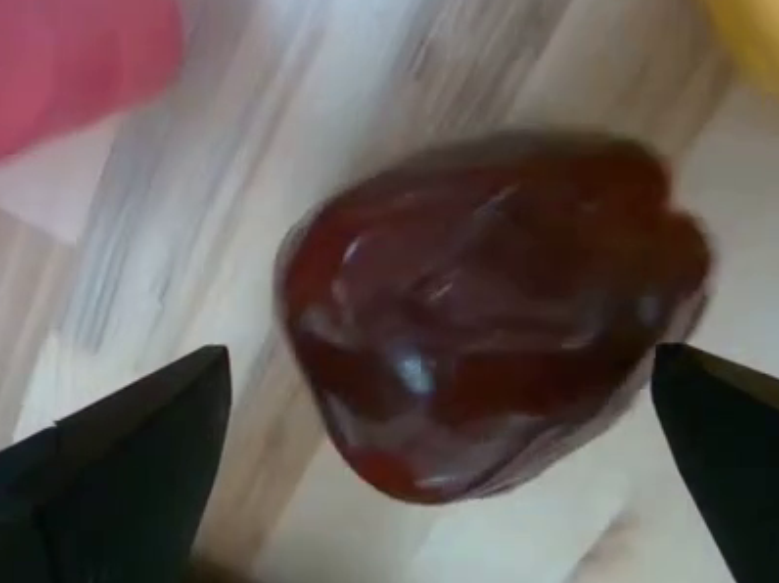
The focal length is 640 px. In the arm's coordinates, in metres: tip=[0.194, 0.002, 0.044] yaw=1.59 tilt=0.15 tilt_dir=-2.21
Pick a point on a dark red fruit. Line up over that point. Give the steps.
Dark red fruit: pixel (490, 312)
Spot straight below the gripper: (452, 373)
Error right in the image ~ 0.006 m
Error up in the image ~ 0.013 m
Image right, in the arm's axes = (cos(yaw), sin(yaw)) = (cos(1.59), sin(1.59)) = (-0.019, 1.000)
Image up, in the arm's axes = (-sin(yaw), cos(yaw)) = (-1.000, -0.019)
Move = error right * image right + error up * image up = 0.006 * (-0.019, 1.000) + 0.013 * (-1.000, -0.019) = (-0.013, 0.006) m
New position = tip + move = (0.194, 0.002) + (-0.013, 0.006) = (0.181, 0.008) m
Distance to move = sqrt((-0.013)**2 + 0.006**2) = 0.014 m
Already lined up (within 0.02 m)? 0.014 < 0.02, so yes
